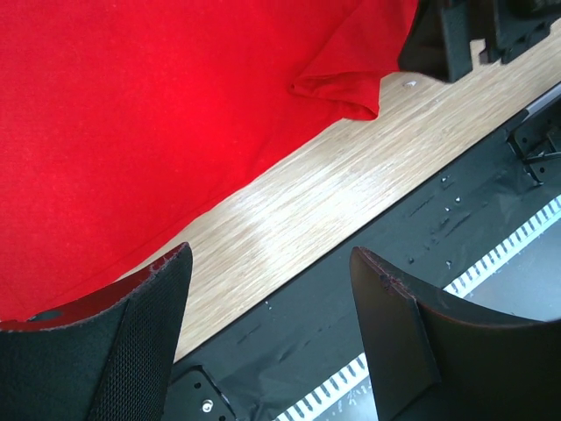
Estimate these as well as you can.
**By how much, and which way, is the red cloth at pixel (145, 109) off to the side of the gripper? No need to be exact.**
122 millimetres to the left

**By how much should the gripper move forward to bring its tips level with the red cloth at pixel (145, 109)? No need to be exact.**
Approx. 197 millimetres

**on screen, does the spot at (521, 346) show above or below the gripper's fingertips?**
Below

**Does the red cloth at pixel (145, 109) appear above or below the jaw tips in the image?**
Above

